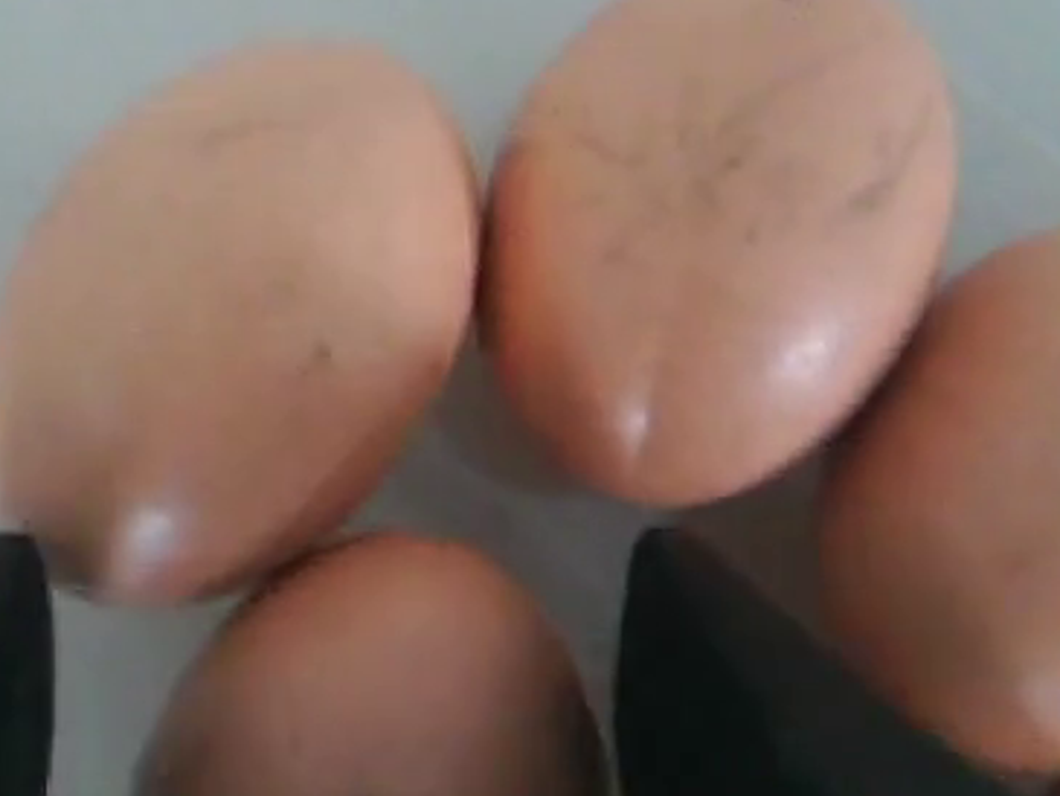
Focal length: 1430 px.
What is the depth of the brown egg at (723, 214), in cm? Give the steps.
Physical size ≈ 5.1 cm
Edges: (524, 414), (912, 26)
Size in the image = √((912 - 524)² + (414 - 26)²) = 549 px
Distance = focal length × physical size / size in the image = 1430 × 5.1 / 549 = 13.3 cm
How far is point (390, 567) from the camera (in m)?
0.12
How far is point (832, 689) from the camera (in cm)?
9.0
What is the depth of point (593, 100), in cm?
13.0
